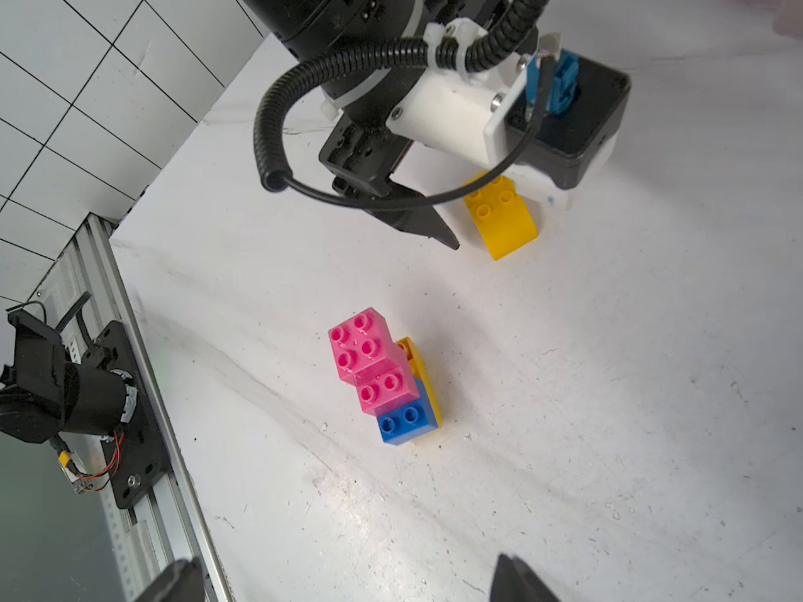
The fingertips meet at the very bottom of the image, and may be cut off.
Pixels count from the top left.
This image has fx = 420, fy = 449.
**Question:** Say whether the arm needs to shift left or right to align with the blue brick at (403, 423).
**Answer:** right

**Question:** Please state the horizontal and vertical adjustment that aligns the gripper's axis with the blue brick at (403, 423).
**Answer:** right by 3.4 centimeters / down by 7.1 centimeters

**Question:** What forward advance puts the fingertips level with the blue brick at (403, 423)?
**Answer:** about 15.2 centimeters

